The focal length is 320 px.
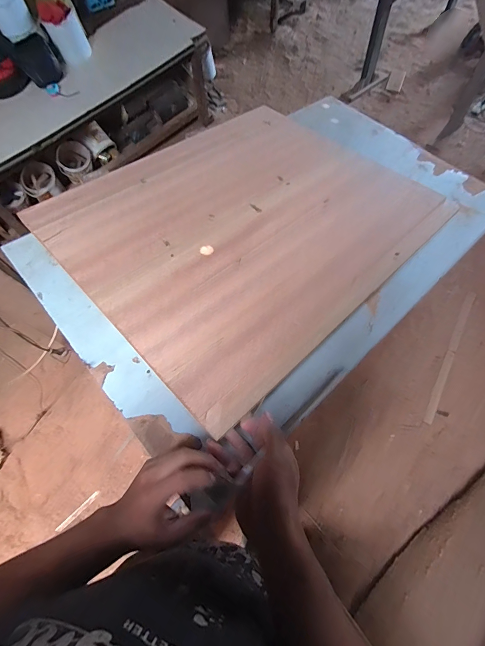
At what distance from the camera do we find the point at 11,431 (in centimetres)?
143.5

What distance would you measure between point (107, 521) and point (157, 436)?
6.70 inches

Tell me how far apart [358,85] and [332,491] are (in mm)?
2481

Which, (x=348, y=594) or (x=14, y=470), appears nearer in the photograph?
(x=348, y=594)

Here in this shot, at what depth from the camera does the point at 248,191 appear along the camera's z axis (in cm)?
72.0

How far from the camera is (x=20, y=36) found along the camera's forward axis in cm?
142.6

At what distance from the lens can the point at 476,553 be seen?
920mm

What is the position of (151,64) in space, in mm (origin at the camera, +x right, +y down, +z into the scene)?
(-494, -1400, 1707)

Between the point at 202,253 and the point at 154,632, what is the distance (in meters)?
0.520

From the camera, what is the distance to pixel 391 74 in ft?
7.115

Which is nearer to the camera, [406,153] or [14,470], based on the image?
[406,153]

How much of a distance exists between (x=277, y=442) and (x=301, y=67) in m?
2.786

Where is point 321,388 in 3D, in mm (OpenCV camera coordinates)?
(153, 127, 611)

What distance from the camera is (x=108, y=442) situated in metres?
1.372

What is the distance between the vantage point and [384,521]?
1202 millimetres

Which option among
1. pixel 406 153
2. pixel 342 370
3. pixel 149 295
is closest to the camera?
pixel 149 295

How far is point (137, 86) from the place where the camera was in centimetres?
177.4

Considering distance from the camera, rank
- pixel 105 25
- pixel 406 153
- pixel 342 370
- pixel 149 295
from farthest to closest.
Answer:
pixel 105 25
pixel 406 153
pixel 342 370
pixel 149 295

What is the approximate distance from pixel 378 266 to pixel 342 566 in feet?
3.650

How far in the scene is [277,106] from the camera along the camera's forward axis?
219.2cm

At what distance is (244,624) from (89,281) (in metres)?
0.529

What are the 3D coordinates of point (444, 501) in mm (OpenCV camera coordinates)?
(778, 687, 1213)

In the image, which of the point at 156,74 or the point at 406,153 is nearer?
the point at 406,153
